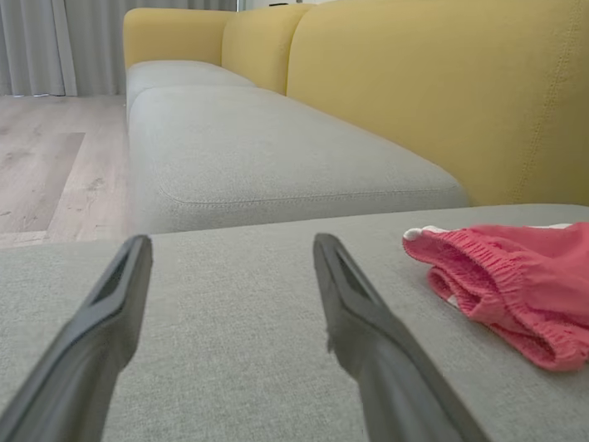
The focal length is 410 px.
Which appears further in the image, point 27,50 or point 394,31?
point 27,50

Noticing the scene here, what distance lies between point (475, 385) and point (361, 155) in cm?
56.2

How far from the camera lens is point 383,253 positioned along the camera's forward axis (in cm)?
37.4

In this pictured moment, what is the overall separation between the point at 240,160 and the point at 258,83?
1330mm

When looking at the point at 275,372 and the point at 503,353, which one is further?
the point at 503,353

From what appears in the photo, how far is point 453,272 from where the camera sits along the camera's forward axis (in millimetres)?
297

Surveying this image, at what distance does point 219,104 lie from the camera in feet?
3.548

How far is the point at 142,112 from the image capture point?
111.7 cm

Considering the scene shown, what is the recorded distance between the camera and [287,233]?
1.360 feet

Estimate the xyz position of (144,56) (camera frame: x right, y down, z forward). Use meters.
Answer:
(-0.977, -1.087, 2.537)

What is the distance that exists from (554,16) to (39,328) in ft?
2.650

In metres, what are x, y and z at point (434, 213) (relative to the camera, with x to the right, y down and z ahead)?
(0.163, -0.009, 0.511)

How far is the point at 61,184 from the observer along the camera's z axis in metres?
1.406

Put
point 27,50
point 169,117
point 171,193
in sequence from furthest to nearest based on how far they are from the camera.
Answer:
point 27,50 → point 169,117 → point 171,193

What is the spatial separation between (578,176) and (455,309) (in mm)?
588

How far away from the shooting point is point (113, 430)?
0.600ft

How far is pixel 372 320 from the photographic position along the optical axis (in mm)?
79
